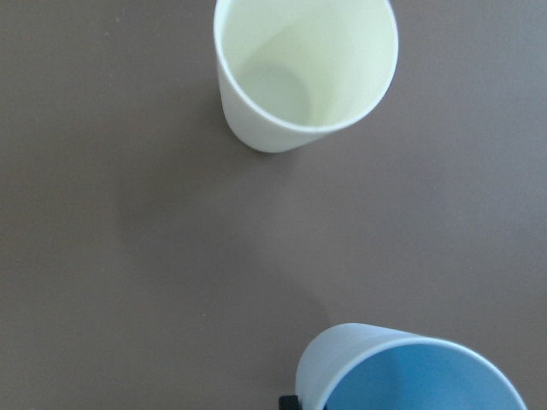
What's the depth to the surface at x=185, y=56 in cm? 22.0
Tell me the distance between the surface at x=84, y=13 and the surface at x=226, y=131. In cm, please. 9.8
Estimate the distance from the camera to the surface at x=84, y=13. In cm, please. 21.2
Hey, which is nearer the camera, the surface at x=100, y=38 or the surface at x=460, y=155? surface at x=100, y=38
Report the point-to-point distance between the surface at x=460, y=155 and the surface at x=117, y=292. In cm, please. 21.5
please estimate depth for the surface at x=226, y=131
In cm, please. 22.1
